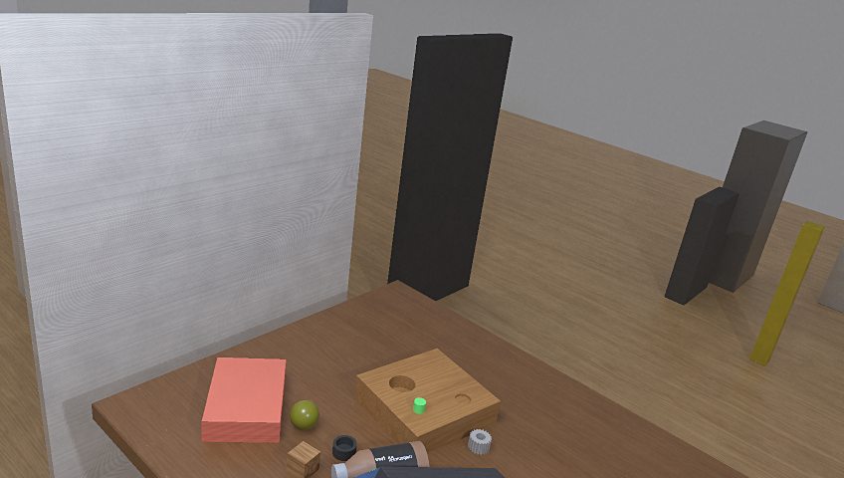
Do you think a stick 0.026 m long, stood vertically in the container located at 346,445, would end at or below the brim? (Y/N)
N
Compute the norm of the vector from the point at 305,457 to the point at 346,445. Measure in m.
0.079
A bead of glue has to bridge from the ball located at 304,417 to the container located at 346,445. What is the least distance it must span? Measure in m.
0.038
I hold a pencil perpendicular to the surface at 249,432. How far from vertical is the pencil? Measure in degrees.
90
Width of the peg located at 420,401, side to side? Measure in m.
0.016
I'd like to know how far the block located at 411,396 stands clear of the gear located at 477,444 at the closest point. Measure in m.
0.009
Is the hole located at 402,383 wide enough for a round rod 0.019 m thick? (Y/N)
Y
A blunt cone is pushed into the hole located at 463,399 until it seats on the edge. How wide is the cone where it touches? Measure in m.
0.023
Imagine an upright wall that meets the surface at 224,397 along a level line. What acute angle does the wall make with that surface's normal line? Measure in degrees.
0
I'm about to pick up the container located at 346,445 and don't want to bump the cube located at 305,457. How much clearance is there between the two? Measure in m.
0.029
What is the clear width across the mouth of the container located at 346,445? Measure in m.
0.024
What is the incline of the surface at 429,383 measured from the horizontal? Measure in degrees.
0
